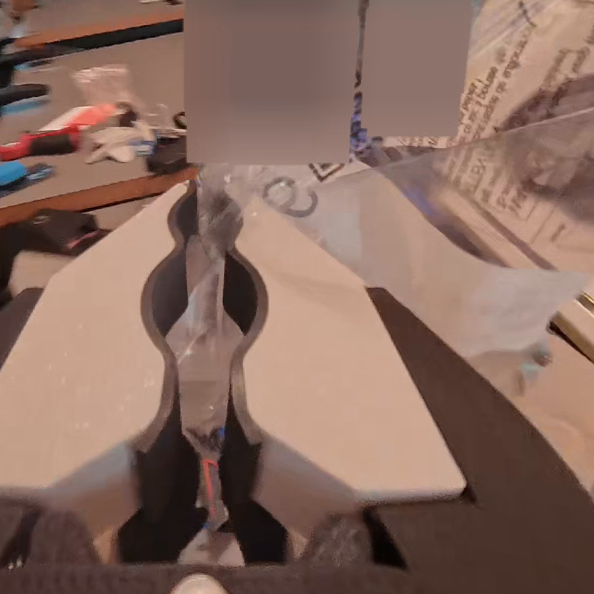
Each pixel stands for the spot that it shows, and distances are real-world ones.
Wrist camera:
Point column 369, row 177 and point column 127, row 268 are 5.2 cm apart.
The extra depth of point column 369, row 177 over point column 133, row 283 is 2.2 cm.
Depth-wise, of point column 127, row 268 and point column 109, row 88, the nearer is point column 127, row 268.
The depth offset of point column 500, row 185 relative to point column 422, row 232 is 17.6 cm.
The z-distance from the camera to point column 248, row 398 is 7.6 cm.
The real-world distance between point column 109, row 88 and point column 422, row 232 is approximately 99.0 cm.
